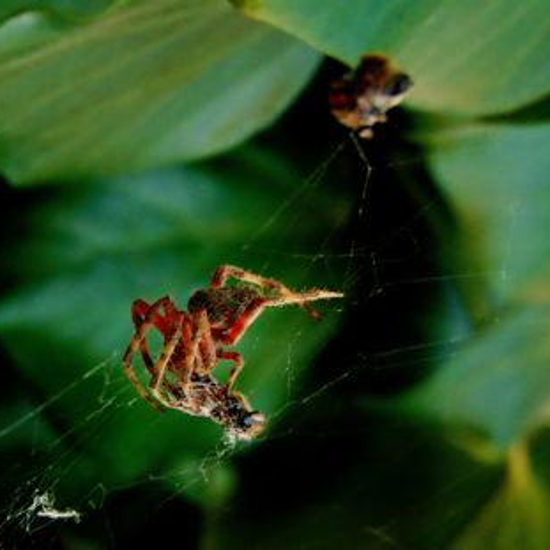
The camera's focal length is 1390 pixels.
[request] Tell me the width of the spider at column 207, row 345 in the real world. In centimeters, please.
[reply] That'd be about 1.8 centimeters.
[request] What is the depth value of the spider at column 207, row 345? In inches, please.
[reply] That's 5.7 inches.
